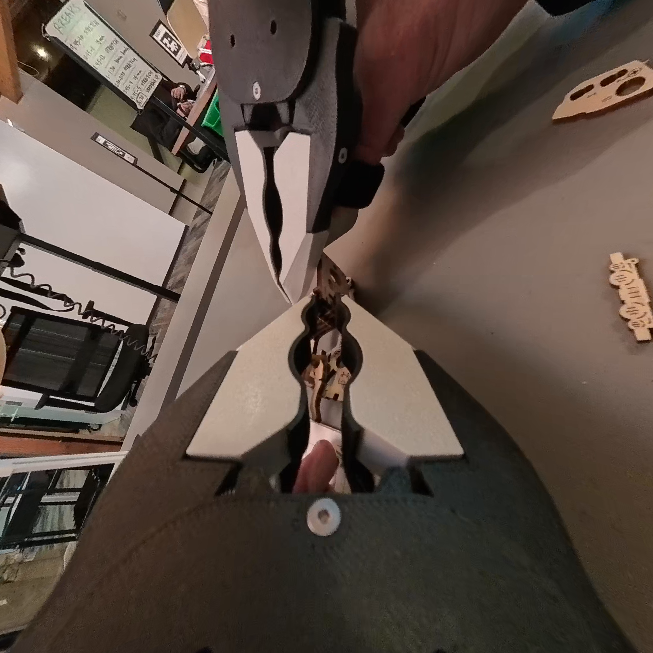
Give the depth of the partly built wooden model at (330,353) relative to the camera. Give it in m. Close to 0.184 m.
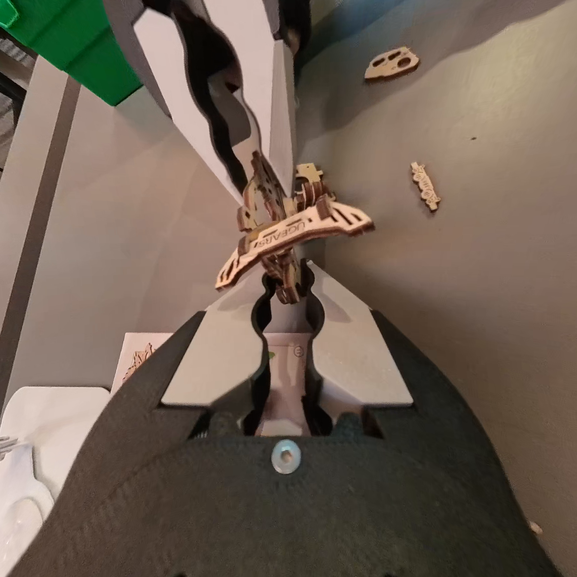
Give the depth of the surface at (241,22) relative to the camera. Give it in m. Close to 0.102 m.
